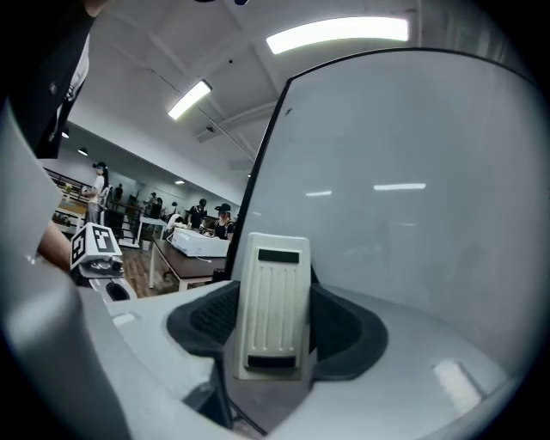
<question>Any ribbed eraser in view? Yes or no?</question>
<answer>yes</answer>
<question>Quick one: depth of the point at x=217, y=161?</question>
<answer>429.9 cm</answer>
